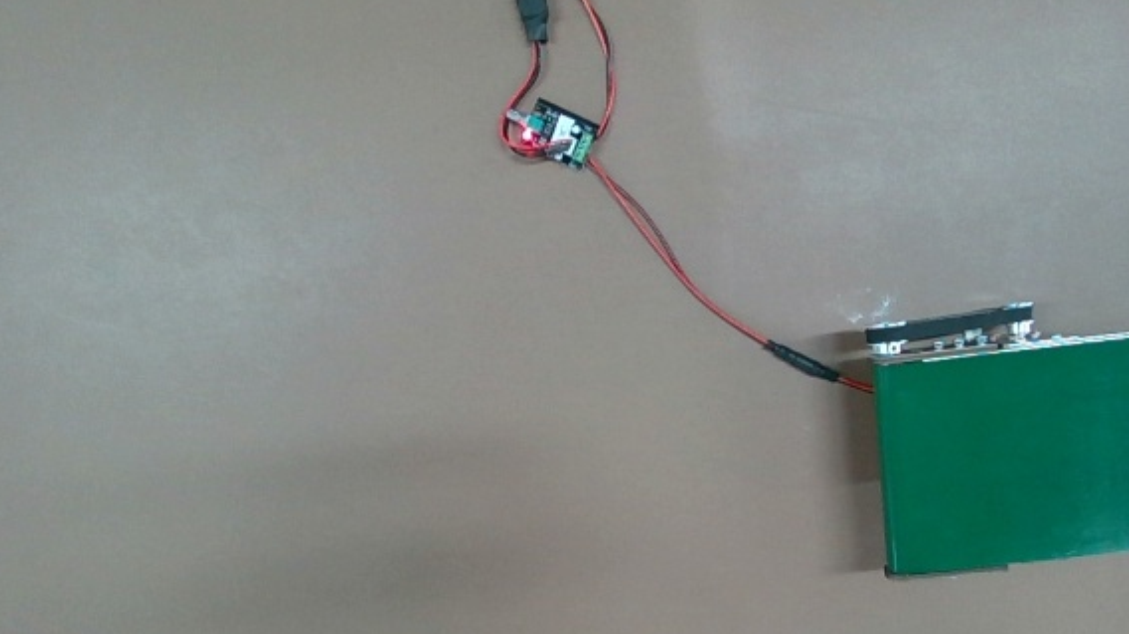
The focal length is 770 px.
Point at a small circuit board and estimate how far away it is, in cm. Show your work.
Location: (553, 130)
Opposite edges: (525, 117), (589, 149)
Size in pixels = √((589 - 525)² + (149 - 117)²) = 72 px
Real size ≈ 5.1 cm
Distance = focal length × real size / size in pixels = 770 × 5.1 / 72 = 54.5 cm
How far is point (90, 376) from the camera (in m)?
0.601
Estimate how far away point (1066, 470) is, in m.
0.514
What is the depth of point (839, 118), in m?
0.553
